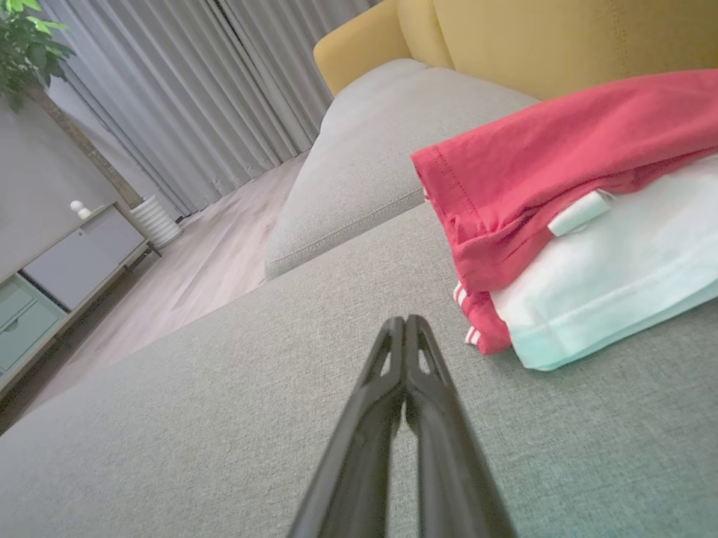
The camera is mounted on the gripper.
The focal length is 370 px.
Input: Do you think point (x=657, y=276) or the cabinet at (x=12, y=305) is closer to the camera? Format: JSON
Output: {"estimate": "point (x=657, y=276)"}
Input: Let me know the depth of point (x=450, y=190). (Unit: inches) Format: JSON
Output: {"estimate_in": 8.9}
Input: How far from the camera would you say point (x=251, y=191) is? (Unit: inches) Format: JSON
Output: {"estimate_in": 130.3}
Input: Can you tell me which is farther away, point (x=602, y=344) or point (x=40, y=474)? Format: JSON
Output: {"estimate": "point (x=40, y=474)"}
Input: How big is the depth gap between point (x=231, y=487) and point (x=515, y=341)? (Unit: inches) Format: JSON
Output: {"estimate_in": 1.6}
